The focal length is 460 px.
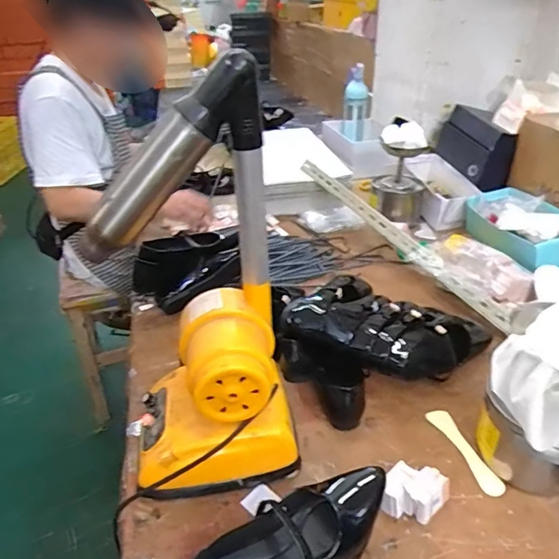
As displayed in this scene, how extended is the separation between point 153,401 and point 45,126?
87.0 centimetres

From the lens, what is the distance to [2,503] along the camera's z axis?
4.688 feet

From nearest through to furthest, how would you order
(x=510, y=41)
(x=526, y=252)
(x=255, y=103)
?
(x=255, y=103)
(x=526, y=252)
(x=510, y=41)

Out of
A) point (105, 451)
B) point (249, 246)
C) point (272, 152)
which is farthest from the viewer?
point (272, 152)

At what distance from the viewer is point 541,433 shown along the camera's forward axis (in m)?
0.49

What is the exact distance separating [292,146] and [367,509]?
1498mm

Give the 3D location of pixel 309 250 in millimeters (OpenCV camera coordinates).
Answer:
(73, -70, 1097)

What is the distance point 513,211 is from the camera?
1.02m

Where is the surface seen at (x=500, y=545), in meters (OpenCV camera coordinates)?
(0.257, 0.309, 0.530)

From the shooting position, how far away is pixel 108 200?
1.659ft

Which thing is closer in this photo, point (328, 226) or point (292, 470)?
point (292, 470)

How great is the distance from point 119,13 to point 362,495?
1.50 m

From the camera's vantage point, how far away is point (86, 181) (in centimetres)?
116.4

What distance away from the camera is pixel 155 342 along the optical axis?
2.932 feet

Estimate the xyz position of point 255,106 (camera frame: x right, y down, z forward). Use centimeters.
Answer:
(-2.4, -17.8, 47.5)

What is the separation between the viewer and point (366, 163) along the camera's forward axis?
1466 millimetres

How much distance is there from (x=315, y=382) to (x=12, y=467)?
1.37 m

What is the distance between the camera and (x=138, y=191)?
50.4cm

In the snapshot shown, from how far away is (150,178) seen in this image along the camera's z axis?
1.640 feet

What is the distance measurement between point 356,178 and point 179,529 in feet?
3.71

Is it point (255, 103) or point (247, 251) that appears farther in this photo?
point (247, 251)

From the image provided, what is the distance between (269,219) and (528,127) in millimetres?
690

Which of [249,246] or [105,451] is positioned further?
[105,451]
